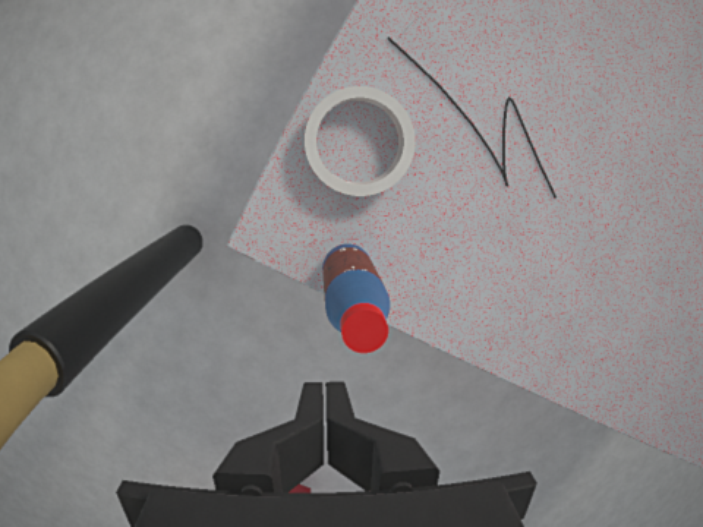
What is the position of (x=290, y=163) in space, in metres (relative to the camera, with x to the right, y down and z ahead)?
(-0.055, -0.091, 0.372)

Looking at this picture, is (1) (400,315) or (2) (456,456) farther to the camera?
(2) (456,456)

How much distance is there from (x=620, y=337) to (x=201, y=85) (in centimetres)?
100.7

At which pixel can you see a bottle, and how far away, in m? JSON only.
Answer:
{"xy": [355, 297], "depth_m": 0.279}

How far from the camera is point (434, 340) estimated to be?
0.433 m

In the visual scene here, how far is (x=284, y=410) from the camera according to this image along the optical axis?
3.894 ft

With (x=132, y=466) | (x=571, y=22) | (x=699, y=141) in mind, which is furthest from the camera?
(x=132, y=466)

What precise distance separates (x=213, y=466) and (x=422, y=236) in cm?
120.2

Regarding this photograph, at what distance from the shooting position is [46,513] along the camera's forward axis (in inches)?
50.01

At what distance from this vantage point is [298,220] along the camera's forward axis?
1.269 ft

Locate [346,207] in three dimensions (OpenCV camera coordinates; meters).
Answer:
(-0.005, -0.052, 0.388)

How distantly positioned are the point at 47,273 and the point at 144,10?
79.2cm

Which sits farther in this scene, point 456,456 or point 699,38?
point 456,456

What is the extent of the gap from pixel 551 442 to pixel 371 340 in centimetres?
142.7

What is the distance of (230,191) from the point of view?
1.006m

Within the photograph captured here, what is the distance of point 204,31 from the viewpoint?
89.1cm

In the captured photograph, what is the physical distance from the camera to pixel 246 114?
0.960m

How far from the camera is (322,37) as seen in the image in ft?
3.034
